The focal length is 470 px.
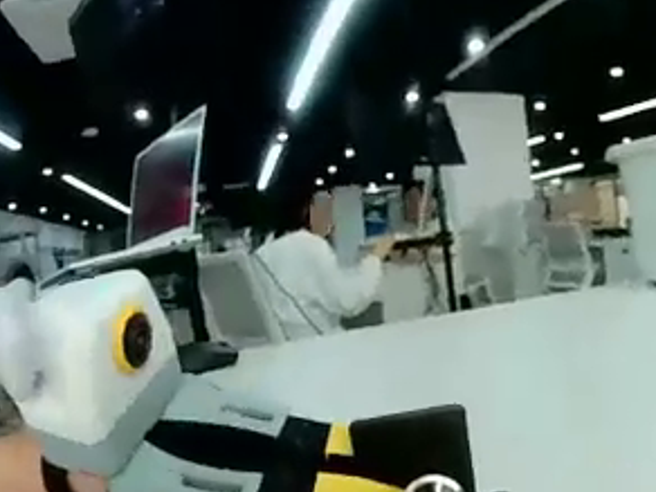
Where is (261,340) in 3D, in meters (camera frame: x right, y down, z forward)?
(-0.223, 0.296, 1.518)

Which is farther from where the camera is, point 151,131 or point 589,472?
point 151,131

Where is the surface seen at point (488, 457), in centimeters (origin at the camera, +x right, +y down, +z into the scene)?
(8.3, 11.6, 23.0)

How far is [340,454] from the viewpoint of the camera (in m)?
0.185

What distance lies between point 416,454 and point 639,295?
2.122ft

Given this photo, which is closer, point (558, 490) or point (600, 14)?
point (558, 490)

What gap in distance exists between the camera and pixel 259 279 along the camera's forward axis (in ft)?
4.928

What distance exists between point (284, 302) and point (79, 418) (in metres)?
1.462

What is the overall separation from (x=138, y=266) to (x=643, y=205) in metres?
0.925

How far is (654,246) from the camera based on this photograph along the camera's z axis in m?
0.711

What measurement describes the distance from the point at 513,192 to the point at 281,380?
411.5 cm

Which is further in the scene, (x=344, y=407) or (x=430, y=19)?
(x=430, y=19)

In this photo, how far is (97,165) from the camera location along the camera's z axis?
5220 millimetres

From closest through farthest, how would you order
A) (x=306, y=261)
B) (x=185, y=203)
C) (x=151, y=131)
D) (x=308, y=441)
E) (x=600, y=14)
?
1. (x=308, y=441)
2. (x=185, y=203)
3. (x=306, y=261)
4. (x=600, y=14)
5. (x=151, y=131)

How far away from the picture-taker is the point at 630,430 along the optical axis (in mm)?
214

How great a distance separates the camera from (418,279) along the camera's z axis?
214.5 cm

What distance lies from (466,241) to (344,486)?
379.4cm

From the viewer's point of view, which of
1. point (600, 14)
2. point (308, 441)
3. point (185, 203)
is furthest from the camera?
point (600, 14)

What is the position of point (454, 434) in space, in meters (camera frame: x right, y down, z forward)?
(0.048, 0.076, 0.174)

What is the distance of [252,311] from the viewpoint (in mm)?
1505

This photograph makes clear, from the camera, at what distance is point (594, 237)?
10.582ft

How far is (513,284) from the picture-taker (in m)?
3.545

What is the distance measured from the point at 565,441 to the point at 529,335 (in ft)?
0.969
